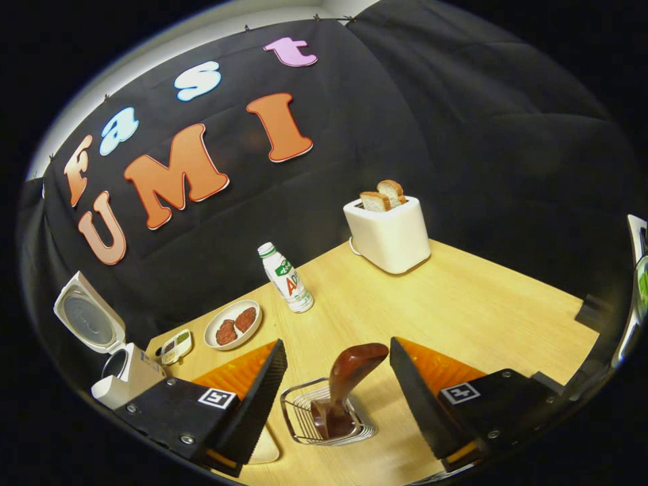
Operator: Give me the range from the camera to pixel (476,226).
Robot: approximately 747 mm
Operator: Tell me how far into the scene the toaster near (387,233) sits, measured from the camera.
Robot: approximately 401 mm
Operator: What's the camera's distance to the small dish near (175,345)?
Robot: approximately 520 mm
